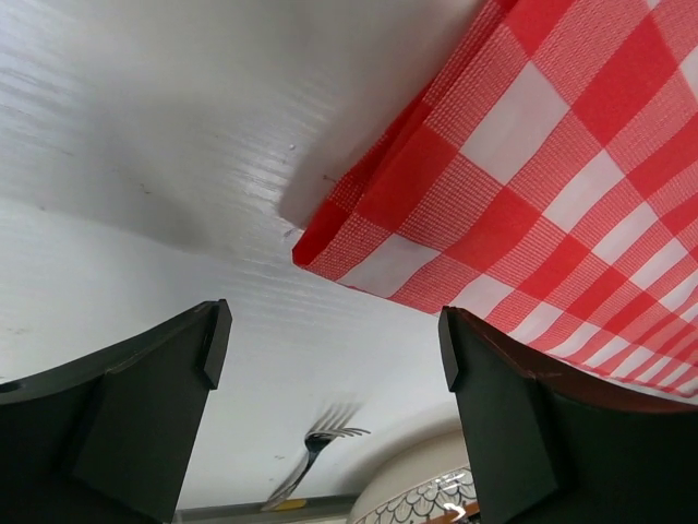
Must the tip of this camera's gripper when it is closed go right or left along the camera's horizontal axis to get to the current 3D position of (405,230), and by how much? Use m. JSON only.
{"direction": "right", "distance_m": 0.026}

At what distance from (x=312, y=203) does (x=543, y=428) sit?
0.104m

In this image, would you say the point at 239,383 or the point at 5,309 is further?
the point at 239,383

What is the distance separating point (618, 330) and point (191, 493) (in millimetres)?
321

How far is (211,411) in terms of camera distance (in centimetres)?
23.4

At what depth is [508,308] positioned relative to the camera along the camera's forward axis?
0.686 ft

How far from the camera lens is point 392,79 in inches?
5.03

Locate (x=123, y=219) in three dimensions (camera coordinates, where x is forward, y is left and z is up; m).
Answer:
(0.136, 0.072, 0.015)

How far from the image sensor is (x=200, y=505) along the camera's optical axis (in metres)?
0.331

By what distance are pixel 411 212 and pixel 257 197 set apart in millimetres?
52

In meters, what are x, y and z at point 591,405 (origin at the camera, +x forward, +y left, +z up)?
(0.064, -0.036, -0.021)

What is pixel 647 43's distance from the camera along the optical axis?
0.442 ft

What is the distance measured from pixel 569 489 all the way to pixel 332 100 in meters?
0.112

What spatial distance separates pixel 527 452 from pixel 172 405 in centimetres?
8.6

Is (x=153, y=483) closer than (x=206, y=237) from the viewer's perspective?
Yes

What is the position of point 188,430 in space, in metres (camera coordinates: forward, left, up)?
(0.123, 0.047, -0.048)

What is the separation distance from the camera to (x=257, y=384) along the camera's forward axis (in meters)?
0.229

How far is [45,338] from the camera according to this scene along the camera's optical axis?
0.162 metres

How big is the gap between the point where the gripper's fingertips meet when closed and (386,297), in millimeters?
32

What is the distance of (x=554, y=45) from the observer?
0.405ft

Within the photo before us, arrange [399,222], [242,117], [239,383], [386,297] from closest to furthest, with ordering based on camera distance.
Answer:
[242,117] < [399,222] < [386,297] < [239,383]

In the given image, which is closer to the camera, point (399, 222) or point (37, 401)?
point (37, 401)

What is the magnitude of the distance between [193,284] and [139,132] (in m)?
0.064

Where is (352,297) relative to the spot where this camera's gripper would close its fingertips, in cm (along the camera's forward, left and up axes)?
(4.7, -0.8, 0.2)

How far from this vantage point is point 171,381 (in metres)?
0.112

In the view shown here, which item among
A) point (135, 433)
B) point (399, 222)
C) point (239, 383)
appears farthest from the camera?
point (239, 383)

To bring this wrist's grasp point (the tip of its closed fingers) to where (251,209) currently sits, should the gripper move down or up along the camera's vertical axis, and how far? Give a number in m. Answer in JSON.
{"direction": "up", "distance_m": 0.036}
